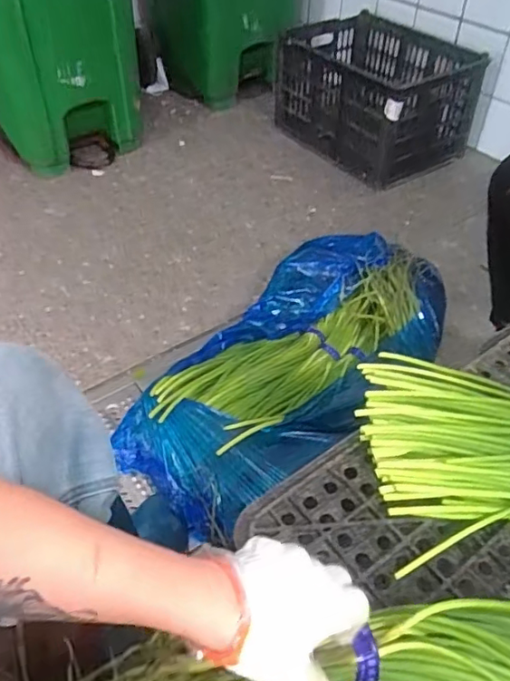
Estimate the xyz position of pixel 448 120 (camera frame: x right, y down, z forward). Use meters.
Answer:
(0.506, -0.575, 1.492)

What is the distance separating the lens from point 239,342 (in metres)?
0.98

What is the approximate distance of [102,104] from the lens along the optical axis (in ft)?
4.77

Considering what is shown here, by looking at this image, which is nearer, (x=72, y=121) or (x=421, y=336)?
(x=421, y=336)

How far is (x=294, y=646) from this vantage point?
0.36 metres

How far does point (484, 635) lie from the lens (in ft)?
1.41

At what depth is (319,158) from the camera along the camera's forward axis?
1.56 m

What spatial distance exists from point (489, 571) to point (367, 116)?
123.9cm

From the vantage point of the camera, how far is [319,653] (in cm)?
41.1

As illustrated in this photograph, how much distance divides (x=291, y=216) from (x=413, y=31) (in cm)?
69.8

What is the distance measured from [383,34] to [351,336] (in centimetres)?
108.9

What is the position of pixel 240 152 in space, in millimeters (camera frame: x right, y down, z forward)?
(-40, -517, 1565)

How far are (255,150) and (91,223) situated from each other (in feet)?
1.64

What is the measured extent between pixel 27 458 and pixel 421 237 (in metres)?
1.15

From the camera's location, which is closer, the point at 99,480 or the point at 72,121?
the point at 99,480

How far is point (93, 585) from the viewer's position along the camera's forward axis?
29.8 cm

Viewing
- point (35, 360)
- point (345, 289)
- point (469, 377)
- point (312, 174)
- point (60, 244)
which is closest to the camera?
point (35, 360)

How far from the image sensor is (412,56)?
5.281ft

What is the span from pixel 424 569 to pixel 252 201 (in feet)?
3.47

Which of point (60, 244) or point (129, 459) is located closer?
point (129, 459)

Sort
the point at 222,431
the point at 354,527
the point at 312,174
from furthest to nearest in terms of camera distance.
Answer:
the point at 312,174, the point at 222,431, the point at 354,527

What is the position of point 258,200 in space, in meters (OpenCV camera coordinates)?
(0.009, -0.345, 1.404)

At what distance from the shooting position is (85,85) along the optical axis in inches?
55.45
